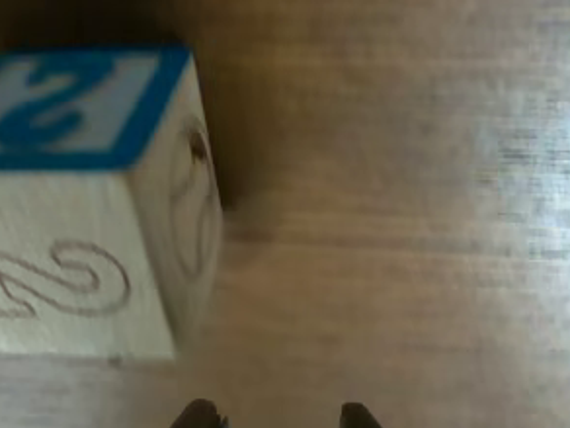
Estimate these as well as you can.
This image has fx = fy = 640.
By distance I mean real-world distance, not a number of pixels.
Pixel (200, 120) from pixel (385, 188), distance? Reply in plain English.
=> The distance from pixel (200, 120) to pixel (385, 188) is 31 mm.
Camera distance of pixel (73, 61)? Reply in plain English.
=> Pixel (73, 61) sits 85 mm from the camera.
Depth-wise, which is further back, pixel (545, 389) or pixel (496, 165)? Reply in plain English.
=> Given pixel (545, 389) and pixel (496, 165), the farther one from the lens is pixel (545, 389).
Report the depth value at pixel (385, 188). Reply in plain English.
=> The camera is separated from pixel (385, 188) by 99 mm.
